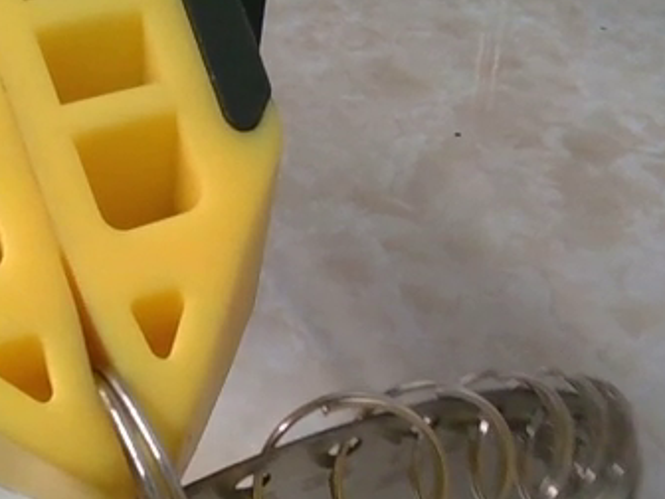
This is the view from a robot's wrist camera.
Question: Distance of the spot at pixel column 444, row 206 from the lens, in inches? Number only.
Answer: 17.9

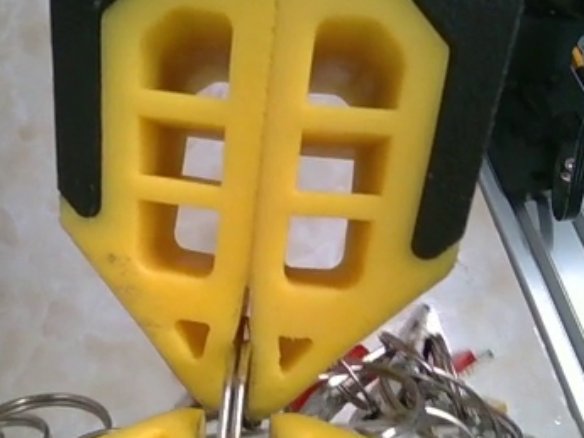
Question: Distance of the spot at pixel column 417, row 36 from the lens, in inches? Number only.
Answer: 2.9

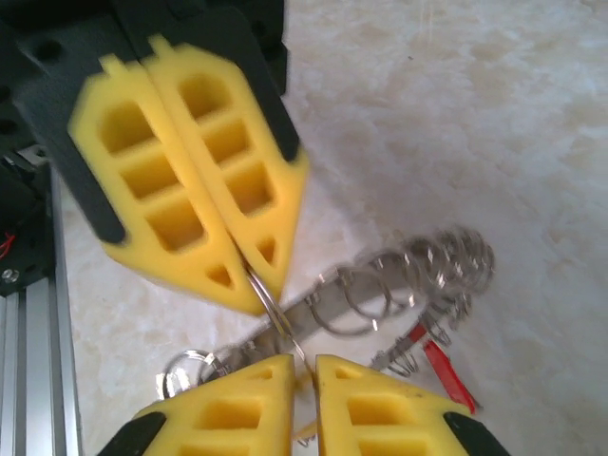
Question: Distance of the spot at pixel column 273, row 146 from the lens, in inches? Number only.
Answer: 3.5

